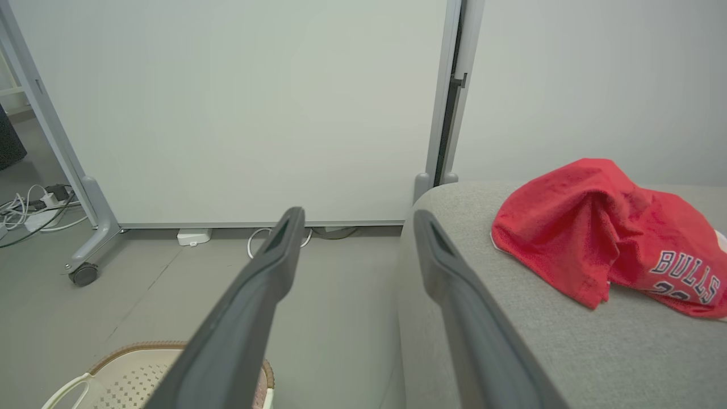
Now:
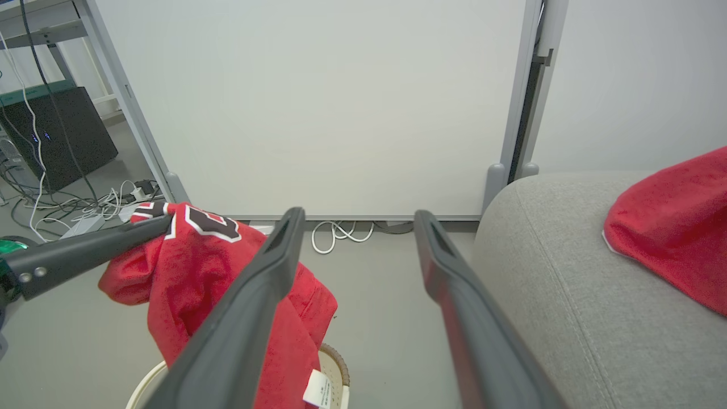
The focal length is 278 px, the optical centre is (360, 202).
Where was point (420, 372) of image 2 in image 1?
[351, 371]
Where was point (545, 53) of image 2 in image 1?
[461, 76]
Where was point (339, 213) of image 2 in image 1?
[276, 220]
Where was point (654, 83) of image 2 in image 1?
[550, 106]
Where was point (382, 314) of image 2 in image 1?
[316, 318]
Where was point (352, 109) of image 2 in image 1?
[287, 117]
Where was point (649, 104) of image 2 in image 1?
[546, 124]
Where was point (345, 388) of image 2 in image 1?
[269, 391]
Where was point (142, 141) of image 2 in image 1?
[53, 142]
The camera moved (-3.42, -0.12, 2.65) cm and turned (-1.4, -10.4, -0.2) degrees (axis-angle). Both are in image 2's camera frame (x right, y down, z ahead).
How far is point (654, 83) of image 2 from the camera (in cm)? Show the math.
Match in image 1: (550, 106)
Lens distortion: too large to triangulate
Estimated depth ≈ 53.7 cm
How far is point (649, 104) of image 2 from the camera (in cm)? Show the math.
Match in image 1: (546, 124)
Lens distortion: too large to triangulate
Estimated depth ≈ 56.1 cm
